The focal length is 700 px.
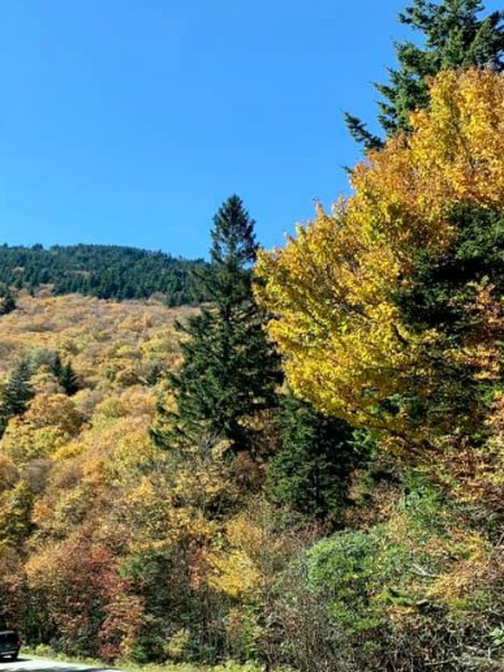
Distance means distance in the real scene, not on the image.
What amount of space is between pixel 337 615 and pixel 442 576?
7801 millimetres

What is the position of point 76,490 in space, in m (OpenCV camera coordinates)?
(-14.43, 12.66, 57.04)

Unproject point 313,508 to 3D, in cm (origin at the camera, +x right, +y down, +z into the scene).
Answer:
(278, 790, 3230)

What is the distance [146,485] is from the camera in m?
40.7

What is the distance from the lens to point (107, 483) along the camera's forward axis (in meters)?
55.9

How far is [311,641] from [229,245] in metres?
28.1

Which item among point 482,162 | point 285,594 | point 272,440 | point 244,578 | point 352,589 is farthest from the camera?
point 272,440

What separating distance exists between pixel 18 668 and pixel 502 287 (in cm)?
3370

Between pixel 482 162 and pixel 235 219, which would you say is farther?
pixel 235 219

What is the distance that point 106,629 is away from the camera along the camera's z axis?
143 ft

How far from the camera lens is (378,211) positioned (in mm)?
15675

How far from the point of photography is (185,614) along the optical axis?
1504 inches

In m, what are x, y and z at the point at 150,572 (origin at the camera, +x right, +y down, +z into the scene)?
(-5.77, 13.39, 39.61)

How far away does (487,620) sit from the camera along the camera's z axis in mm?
12861

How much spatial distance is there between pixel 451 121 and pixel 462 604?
1052 centimetres

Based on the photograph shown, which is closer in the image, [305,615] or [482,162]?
[482,162]

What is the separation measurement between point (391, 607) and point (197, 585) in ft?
73.6

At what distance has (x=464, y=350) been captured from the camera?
14194mm

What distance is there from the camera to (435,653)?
1794 centimetres

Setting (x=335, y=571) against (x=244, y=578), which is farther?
(x=244, y=578)

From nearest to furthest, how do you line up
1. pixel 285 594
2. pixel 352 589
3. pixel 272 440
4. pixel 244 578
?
1. pixel 352 589
2. pixel 285 594
3. pixel 244 578
4. pixel 272 440

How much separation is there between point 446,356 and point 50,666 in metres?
33.9

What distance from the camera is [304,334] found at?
1663cm
